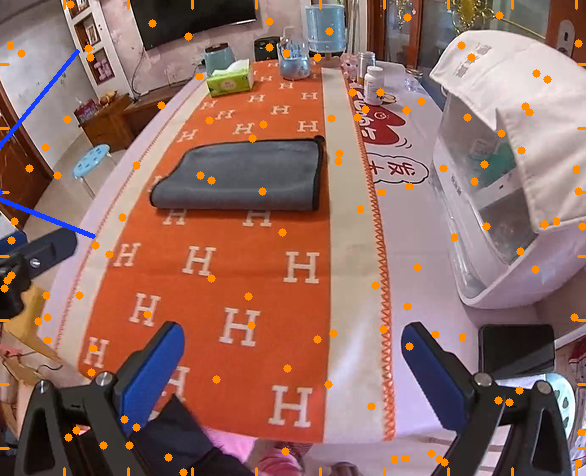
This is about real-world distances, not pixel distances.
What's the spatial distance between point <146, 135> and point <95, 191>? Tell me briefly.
My estimate is 1807 millimeters.
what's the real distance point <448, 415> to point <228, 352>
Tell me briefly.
Best guess: 263 millimeters.
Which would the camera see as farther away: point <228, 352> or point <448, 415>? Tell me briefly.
It would be point <228, 352>.
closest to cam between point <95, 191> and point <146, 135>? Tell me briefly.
I'd say point <146, 135>.
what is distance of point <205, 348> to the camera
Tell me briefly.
280 millimeters or so.
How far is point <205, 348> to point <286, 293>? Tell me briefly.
Roughly 122 millimeters.
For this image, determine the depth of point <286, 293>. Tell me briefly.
I'd say 315 millimeters.
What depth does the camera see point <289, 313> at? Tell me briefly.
299 millimeters from the camera.
